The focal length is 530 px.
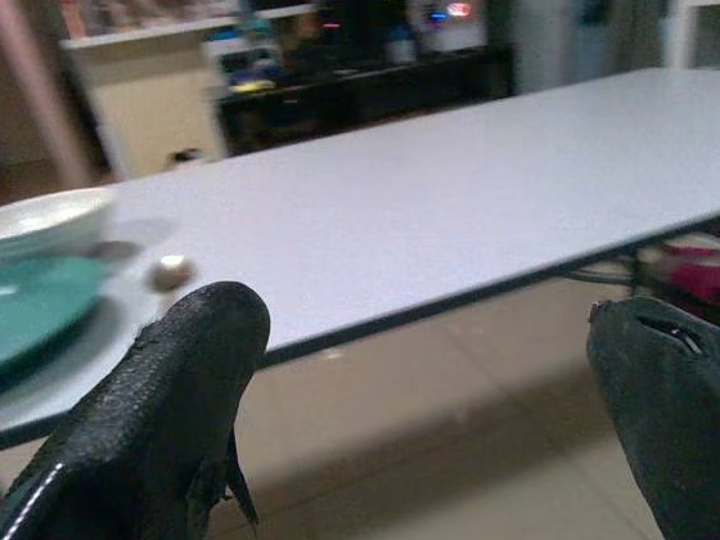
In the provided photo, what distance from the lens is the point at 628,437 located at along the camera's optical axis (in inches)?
3.36

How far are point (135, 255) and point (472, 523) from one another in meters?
0.69

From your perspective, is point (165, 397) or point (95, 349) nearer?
point (165, 397)

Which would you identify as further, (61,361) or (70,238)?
(70,238)

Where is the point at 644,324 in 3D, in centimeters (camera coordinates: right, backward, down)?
(4.4, -7.9, 0.8)

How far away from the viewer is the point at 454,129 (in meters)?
0.82

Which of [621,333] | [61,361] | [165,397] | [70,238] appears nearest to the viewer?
[165,397]

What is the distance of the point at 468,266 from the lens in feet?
1.36

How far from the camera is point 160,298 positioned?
439 mm

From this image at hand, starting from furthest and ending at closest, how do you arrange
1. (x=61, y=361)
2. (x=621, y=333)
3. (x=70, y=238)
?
(x=70, y=238) → (x=61, y=361) → (x=621, y=333)

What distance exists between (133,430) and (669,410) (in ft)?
0.23

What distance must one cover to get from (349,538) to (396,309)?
668mm

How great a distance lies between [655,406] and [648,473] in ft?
0.04

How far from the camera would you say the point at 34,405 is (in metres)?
0.33

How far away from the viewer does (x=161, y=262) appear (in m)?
0.46

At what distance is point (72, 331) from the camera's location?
0.41m

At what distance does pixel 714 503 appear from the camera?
0.07m

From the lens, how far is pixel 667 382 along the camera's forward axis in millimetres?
72

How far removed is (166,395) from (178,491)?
11mm

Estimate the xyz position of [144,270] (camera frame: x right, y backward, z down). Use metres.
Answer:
(-0.200, -0.496, 0.001)

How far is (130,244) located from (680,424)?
574 mm

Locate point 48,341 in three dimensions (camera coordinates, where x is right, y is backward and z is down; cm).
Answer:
(-23.3, -40.0, 5.4)

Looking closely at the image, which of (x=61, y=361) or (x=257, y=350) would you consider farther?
(x=61, y=361)
